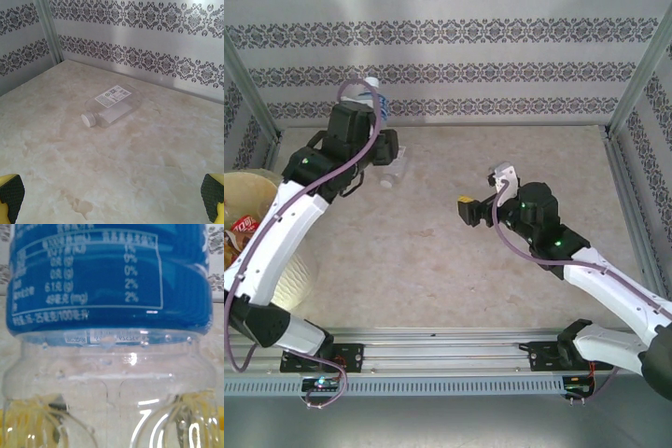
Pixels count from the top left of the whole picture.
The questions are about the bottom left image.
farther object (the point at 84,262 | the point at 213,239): the point at 213,239
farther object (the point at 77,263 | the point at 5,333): the point at 5,333
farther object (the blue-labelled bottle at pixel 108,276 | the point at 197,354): the point at 197,354
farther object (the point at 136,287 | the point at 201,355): the point at 201,355
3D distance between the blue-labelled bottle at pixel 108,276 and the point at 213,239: 43.8 centimetres
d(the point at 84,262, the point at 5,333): 44.7 centimetres
